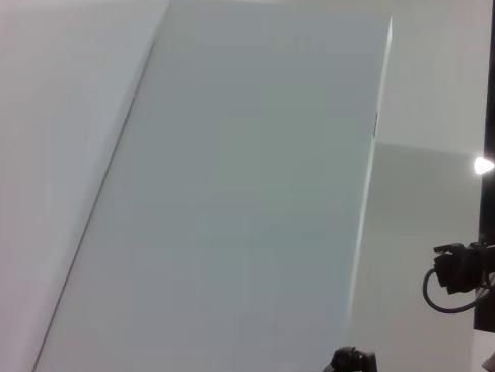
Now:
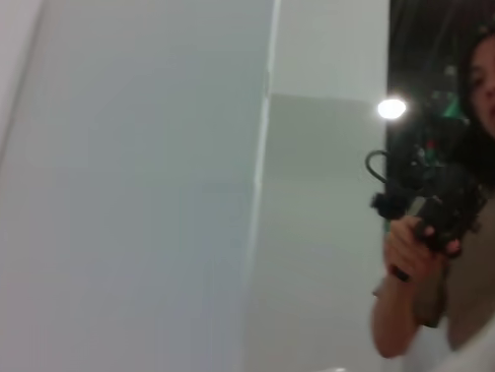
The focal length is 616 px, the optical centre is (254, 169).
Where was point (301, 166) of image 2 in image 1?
[391, 216]
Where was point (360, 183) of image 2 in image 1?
[455, 239]
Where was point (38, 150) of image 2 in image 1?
[142, 180]
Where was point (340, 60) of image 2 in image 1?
[436, 110]
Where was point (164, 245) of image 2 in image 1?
[264, 285]
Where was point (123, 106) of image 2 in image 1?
[228, 139]
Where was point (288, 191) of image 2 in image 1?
[376, 242]
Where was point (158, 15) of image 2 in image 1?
[267, 51]
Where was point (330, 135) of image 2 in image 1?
[423, 186]
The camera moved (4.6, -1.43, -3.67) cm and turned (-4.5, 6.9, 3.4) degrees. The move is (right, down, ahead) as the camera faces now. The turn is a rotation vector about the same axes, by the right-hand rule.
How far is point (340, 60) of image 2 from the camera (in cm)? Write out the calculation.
In image 1: (436, 110)
Lens distortion: small
Corrected for the turn = (436, 110) rotated by (4.5, -6.9, -3.4) degrees = (354, 55)
Disparity in x = 354 − 340 = 14 px
Pixels from centre = 354 − 254 = 100 px
Depth = (focal length × move right − pixels from centre × move ahead) ÷ disparity = (616 × 4.6 − 100 × (-3.67)) ÷ 14 = (2833.6 − (-367)) ÷ 14 = 3200.6 ÷ 14 = 228.6 cm
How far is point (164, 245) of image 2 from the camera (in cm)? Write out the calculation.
In image 1: (264, 285)
Lens distortion: small
Corrected for the turn = (264, 285) rotated by (4.5, -6.9, -3.4) degrees = (195, 237)
Disparity in x = 195 − 164 = 31 px
Pixels from centre = 195 − 254 = -59 px
Depth = (focal length × move right − pixels from centre × move ahead) ÷ disparity = (616 × 4.6 − (-59) × (-3.67)) ÷ 31 = (2833.6 − 216.53) ÷ 31 = 2617.07 ÷ 31 = 84.4 cm
